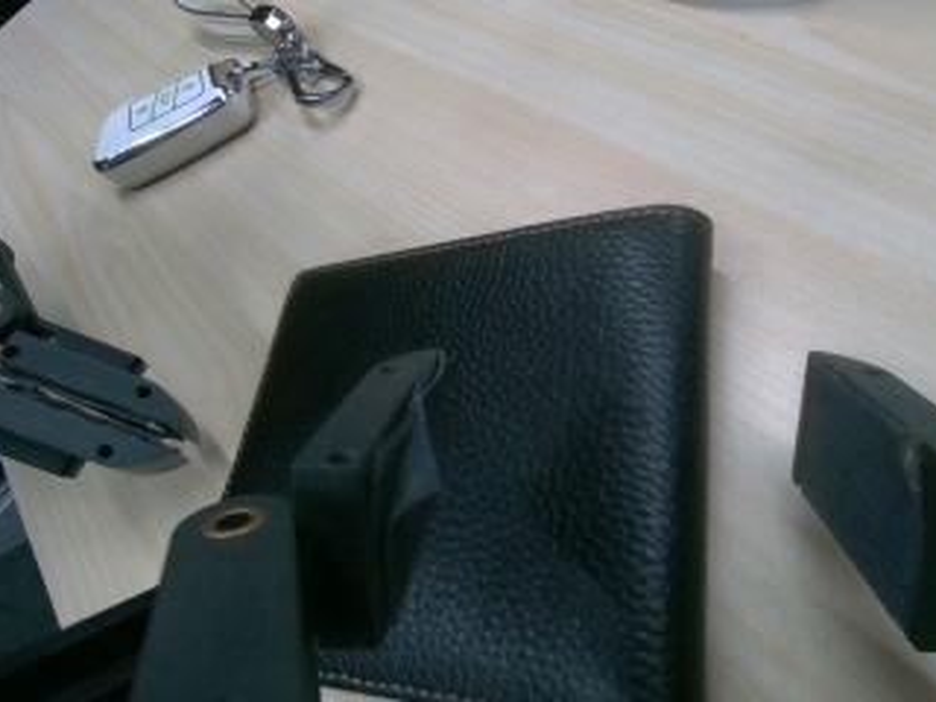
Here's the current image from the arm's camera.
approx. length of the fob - 6.7 cm.
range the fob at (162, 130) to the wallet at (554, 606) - 23.3 cm.
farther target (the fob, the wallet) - The fob.
